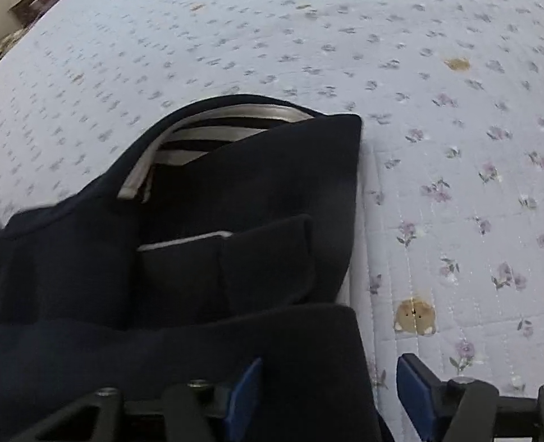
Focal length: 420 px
Query: The spot at column 95, row 5 — depth? (in cm)
Result: 91.0 cm
Query: How much distance separates the camera from the spot at column 37, row 120? (in cm)
Result: 54.9 cm
Query: Is it the case that the spot at column 447, row 218 lies farther from the camera than the spot at column 206, row 71? True or false?
Result: false
Query: What's the depth to the spot at column 512, row 378? (in cm)
Result: 17.4 cm
Query: Camera distance of the spot at column 423, row 311? (in cm)
Result: 21.2 cm
Query: Give the depth of the spot at column 170, row 231 relative to the camera. (in cm)
Result: 28.4 cm
